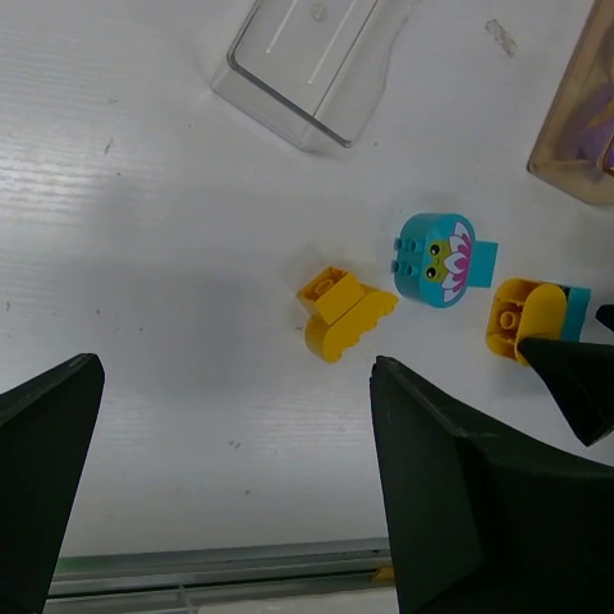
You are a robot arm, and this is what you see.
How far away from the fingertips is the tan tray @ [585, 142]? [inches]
About 13 in.

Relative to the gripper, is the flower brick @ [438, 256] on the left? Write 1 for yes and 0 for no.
0

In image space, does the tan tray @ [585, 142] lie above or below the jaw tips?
Above.

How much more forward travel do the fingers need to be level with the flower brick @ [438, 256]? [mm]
About 157 mm.

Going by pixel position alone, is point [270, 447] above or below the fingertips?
Below.

